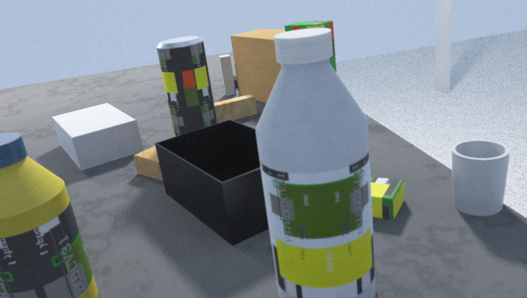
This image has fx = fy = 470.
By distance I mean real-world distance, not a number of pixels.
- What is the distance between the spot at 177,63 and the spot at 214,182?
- approx. 20.6 centimetres
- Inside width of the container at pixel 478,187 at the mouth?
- approx. 3.5 centimetres
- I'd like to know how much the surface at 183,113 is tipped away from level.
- approx. 90°
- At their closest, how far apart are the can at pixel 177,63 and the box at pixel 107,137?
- approx. 4.9 centimetres
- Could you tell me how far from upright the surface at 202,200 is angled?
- approx. 0°
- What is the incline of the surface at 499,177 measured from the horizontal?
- approx. 87°
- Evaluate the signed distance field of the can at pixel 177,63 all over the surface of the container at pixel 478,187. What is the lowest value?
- approx. 27.8 centimetres
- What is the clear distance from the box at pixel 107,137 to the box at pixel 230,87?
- approx. 20.0 centimetres
